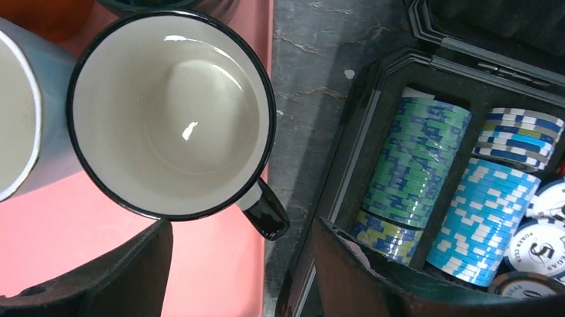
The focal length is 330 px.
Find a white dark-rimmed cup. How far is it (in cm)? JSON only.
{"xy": [173, 51], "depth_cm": 17.0}
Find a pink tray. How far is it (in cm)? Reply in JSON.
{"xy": [40, 233], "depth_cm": 24.8}
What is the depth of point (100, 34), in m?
0.133
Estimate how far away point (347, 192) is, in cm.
19.6
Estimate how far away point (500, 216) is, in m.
0.180
